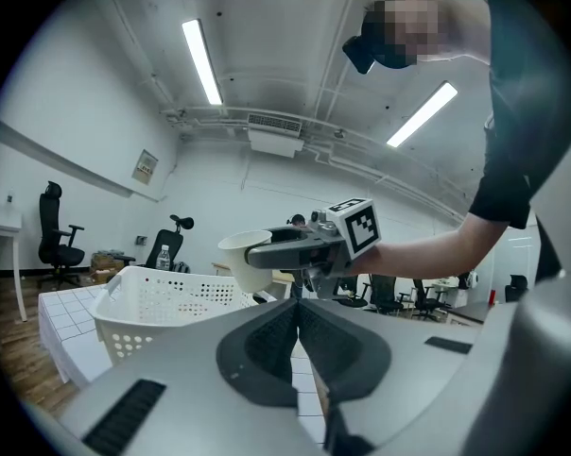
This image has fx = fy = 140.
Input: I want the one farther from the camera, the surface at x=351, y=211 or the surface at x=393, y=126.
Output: The more distant is the surface at x=393, y=126.
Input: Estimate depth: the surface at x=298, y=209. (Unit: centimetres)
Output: Roughly 270 cm from the viewpoint.
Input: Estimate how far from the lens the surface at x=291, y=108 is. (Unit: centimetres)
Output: 218 cm, roughly.
